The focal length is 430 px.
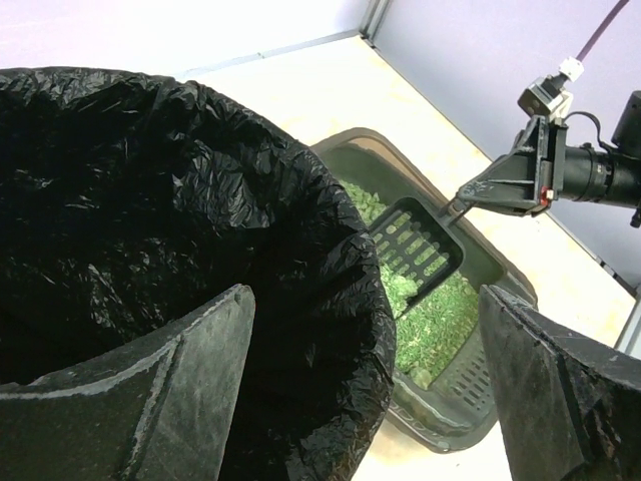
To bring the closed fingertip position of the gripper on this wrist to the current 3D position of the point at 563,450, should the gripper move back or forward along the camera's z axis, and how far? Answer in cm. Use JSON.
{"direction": "back", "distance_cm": 6.7}

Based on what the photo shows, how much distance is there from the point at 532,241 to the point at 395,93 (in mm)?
356

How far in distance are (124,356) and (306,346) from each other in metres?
0.15

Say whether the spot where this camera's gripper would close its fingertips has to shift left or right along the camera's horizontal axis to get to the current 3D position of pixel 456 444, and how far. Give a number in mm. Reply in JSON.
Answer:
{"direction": "right", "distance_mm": 112}

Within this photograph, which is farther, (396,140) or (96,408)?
(396,140)

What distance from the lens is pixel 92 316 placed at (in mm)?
315

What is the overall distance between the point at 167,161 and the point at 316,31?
655mm

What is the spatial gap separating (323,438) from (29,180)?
214 mm

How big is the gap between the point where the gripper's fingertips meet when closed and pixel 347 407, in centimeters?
5.7

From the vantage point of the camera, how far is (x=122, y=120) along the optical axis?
25.1cm

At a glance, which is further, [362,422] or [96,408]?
[362,422]

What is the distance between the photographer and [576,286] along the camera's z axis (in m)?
0.65

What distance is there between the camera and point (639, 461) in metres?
0.06

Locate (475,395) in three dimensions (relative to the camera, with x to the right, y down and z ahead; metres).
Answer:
(0.155, 0.154, 0.416)

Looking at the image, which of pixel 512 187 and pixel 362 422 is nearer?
pixel 362 422

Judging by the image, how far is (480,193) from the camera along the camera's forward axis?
1.476 ft

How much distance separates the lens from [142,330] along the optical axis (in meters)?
0.33

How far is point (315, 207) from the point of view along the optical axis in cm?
24.2

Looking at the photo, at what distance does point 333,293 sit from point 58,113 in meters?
0.17

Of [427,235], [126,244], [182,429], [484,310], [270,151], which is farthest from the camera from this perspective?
[427,235]

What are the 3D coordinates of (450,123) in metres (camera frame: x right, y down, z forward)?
(0.242, -0.216, 0.781)

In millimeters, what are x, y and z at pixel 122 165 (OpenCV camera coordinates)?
(-116, -44, 269)

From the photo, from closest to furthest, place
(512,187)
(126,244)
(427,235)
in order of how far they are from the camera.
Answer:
(126,244), (512,187), (427,235)

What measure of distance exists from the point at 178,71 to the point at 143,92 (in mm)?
454

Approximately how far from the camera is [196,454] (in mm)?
104

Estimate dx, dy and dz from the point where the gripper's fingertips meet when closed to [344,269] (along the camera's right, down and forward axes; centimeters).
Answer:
(-0.3, -0.5, 7.5)

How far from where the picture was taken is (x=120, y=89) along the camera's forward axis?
0.784ft
